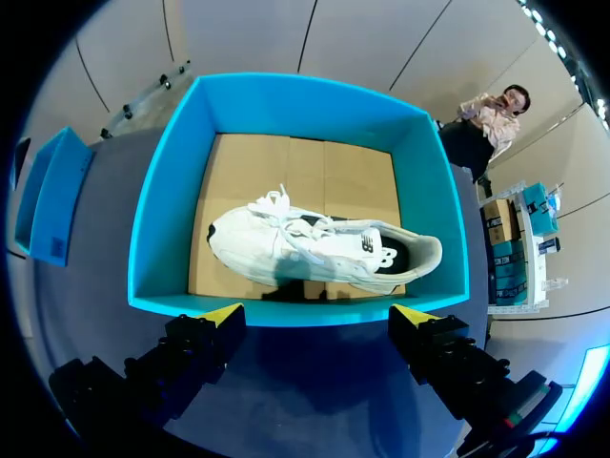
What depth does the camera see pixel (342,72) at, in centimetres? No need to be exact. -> About 124 cm from the camera.
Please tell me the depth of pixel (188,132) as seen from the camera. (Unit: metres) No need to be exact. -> I'd estimate 0.20 m.
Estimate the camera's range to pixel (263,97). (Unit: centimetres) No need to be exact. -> Estimated at 24 cm.
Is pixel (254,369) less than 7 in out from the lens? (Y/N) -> N.
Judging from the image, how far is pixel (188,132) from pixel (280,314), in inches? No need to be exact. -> About 10 in, straight-line.
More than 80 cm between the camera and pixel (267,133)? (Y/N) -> N.
